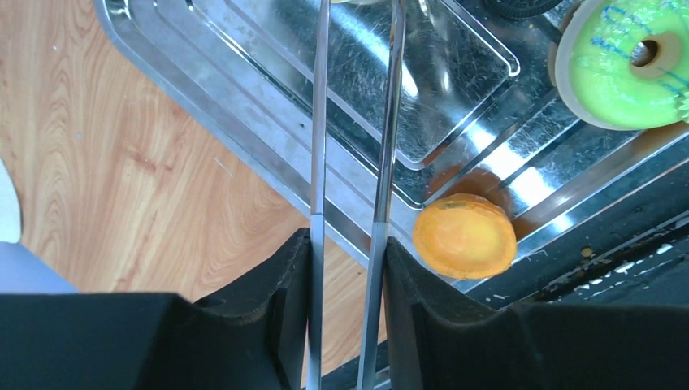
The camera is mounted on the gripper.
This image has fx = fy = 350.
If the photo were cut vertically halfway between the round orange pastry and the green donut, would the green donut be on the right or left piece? right
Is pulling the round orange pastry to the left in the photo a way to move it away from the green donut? yes
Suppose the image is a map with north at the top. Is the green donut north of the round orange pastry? yes
